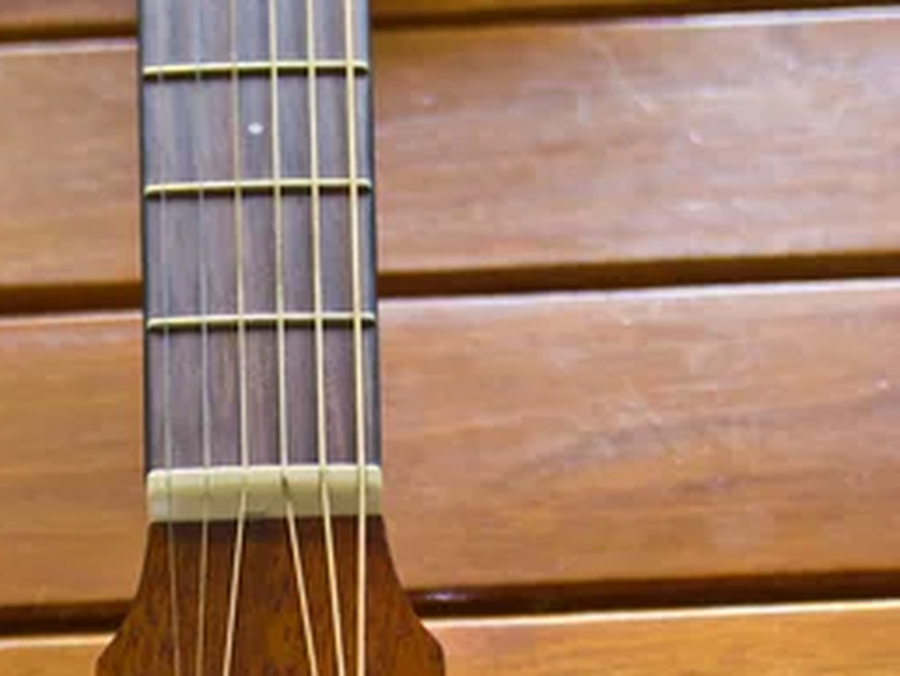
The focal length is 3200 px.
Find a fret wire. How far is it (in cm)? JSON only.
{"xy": [264, 187], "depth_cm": 63.2}
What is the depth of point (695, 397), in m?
0.706
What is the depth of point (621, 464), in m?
0.701
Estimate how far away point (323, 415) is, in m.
0.612
